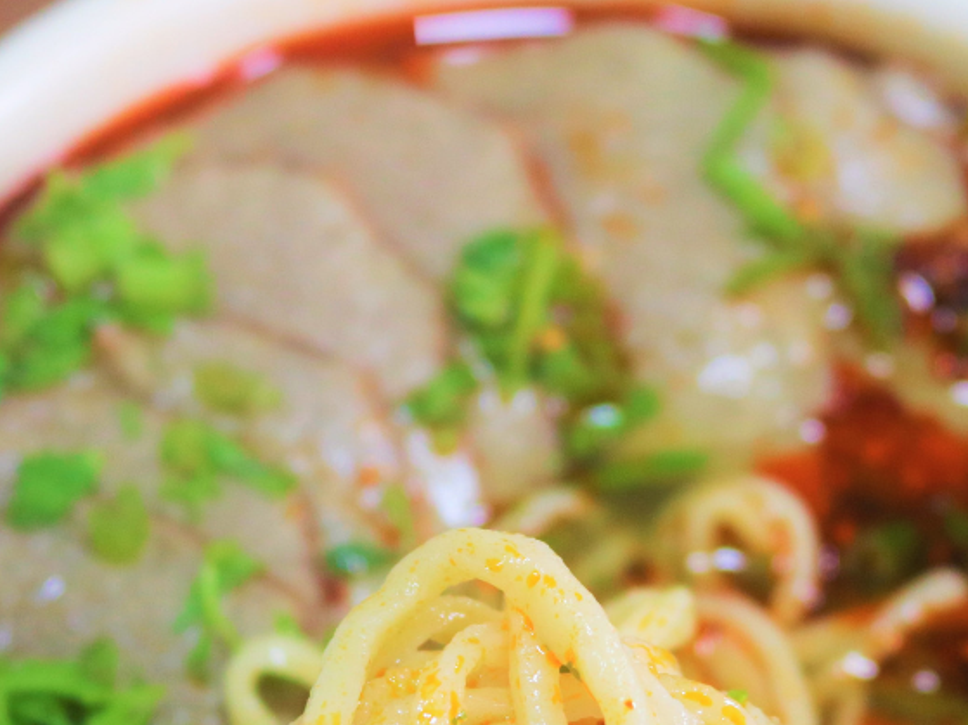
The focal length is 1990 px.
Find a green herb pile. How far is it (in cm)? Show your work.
Position in the image: (546, 355)
Endpoints: (459, 255), (662, 483)
Apparent span = √((662 - 459)² + (483 - 255)²) = 305 px
Actual span ≈ 3.6 cm
Depth = focal length × actual span / apparent span = 1990 × 3.6 / 305 = 23.5 cm
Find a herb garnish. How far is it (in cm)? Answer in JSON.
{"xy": [87, 275], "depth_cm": 23.0}
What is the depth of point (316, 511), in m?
0.221
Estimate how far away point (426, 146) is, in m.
0.241
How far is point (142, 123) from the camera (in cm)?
24.1
